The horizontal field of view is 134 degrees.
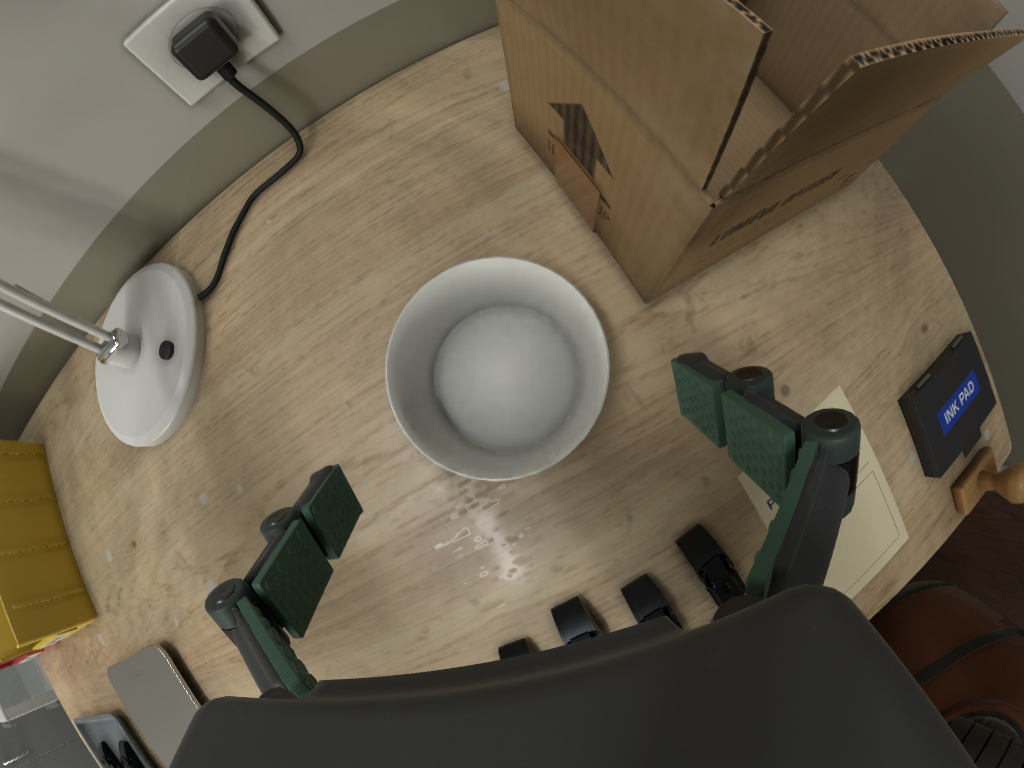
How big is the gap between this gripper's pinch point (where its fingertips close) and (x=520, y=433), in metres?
0.099

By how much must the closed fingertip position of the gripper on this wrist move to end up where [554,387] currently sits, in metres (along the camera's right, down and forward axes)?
(0.028, -0.020, 0.100)

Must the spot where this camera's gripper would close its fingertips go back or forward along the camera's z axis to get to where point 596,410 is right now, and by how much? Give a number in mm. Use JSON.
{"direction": "forward", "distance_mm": 43}

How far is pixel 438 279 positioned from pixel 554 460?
0.368ft

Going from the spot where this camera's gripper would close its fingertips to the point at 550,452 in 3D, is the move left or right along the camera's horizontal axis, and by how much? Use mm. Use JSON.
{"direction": "right", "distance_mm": 22}

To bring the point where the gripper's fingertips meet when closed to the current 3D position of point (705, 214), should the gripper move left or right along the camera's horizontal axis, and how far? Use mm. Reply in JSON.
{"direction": "right", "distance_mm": 75}

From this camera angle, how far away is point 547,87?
0.196 m

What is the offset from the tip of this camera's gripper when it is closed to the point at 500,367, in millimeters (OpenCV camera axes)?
(-6, -33, 104)

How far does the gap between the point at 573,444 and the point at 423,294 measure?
112 millimetres

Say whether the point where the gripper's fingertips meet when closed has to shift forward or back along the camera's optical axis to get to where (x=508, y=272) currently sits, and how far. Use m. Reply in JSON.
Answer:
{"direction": "forward", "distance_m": 0.067}

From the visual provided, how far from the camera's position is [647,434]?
262mm

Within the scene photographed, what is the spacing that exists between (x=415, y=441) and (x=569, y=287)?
11.2 centimetres

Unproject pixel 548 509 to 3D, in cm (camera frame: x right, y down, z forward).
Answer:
(2.3, 7.8, 26.3)

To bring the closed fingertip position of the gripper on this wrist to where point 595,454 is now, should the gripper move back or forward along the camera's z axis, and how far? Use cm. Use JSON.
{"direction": "forward", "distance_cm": 9.5}

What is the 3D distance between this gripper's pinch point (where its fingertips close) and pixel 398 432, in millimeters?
130

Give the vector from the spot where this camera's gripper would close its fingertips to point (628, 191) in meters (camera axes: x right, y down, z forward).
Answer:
(0.058, -0.116, 0.025)

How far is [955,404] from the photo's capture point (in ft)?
0.717

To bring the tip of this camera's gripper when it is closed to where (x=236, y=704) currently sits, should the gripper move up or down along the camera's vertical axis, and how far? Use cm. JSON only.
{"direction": "down", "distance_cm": 2.3}

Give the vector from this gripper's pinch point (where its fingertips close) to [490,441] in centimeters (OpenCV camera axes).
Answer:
(-1.2, 1.3, 10.0)

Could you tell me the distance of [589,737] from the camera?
0.101 ft
